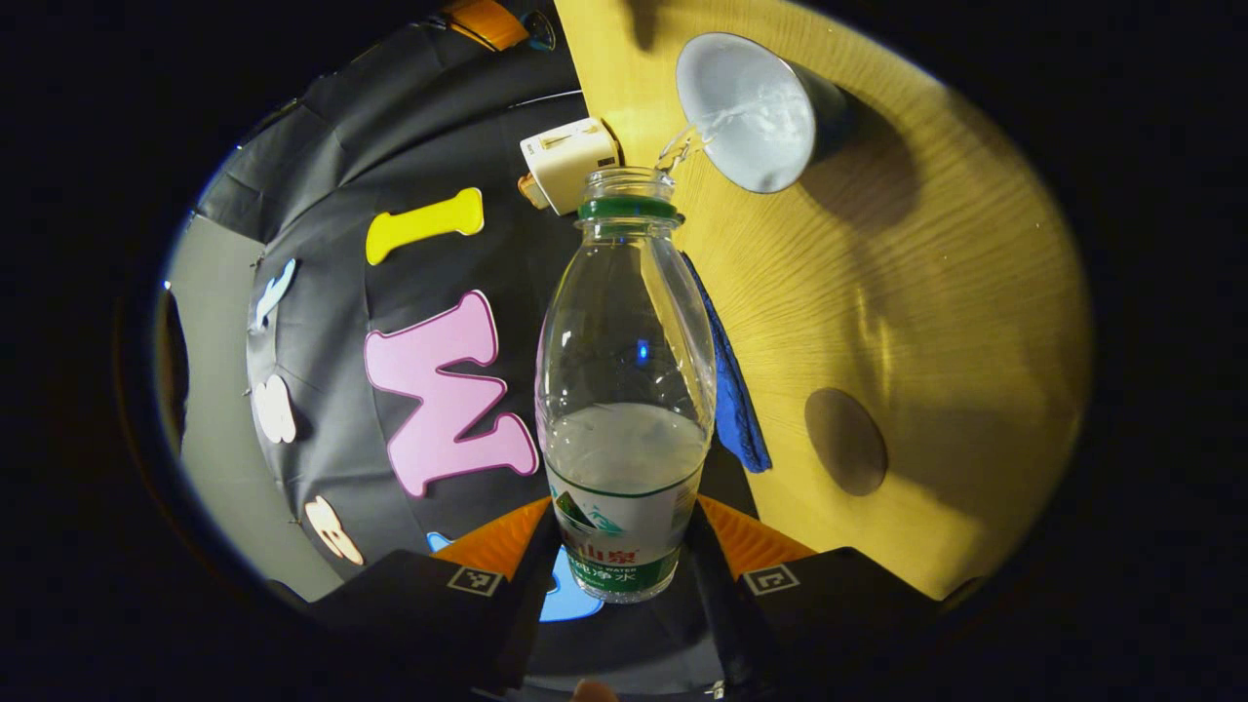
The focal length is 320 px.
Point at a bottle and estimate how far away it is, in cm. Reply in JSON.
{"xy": [626, 352], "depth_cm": 8.4}
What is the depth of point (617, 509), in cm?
8.9
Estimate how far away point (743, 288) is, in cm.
21.2
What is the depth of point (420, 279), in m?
0.506
